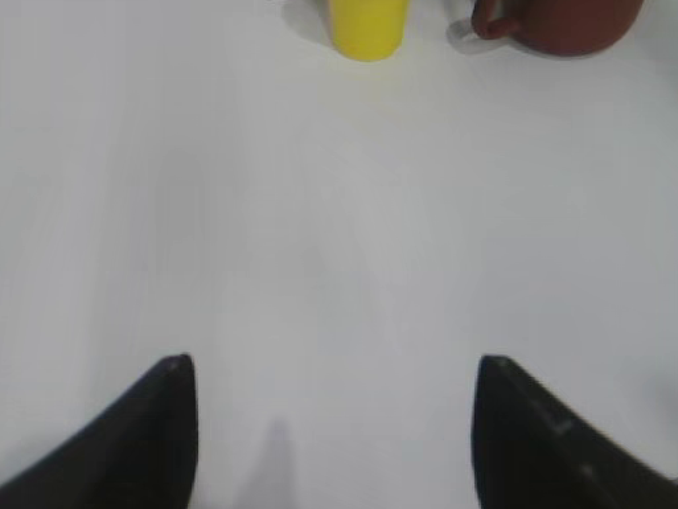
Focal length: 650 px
Give me the range from the camera to the spot at pixel (645, 16).
[A] 0.468 m [B] 0.271 m [C] 0.157 m
A
the depth at the spot at pixel (118, 66)?
[A] 0.759 m [B] 0.434 m [C] 1.327 m [D] 2.320 m
B
If you stretched a string from the spot at pixel (173, 202) straight to the spot at pixel (78, 37), how long would it be?
[A] 0.825 m [B] 0.081 m [C] 0.175 m [D] 0.380 m
C
Range to the spot at pixel (29, 94)?
[A] 0.417 m [B] 0.208 m
A
So how far is the spot at pixel (94, 187) from the spot at pixel (147, 99)?
[A] 0.044 m [B] 0.077 m
B
What's the distance to the spot at pixel (147, 99) from the camera position?
[A] 0.416 m [B] 0.129 m [C] 0.232 m [D] 0.072 m
A
